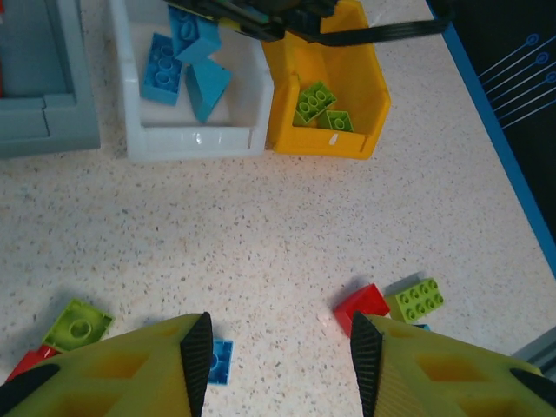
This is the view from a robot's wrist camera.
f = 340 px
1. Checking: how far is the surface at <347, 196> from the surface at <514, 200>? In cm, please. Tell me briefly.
Looks like 33.5 centimeters.
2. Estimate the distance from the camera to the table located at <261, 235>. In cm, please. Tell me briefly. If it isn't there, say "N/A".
Roughly 32.7 centimeters from the viewpoint.
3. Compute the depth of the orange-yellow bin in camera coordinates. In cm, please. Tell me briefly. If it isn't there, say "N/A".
It's 35.4 centimeters away.
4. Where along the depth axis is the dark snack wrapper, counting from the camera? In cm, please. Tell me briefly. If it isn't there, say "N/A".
N/A
